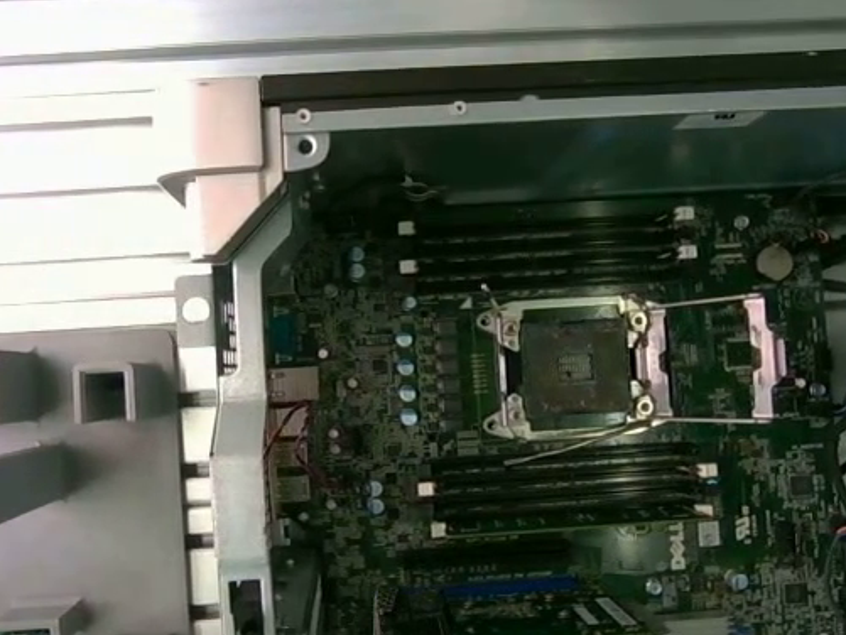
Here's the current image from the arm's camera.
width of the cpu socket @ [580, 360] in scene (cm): 8.6
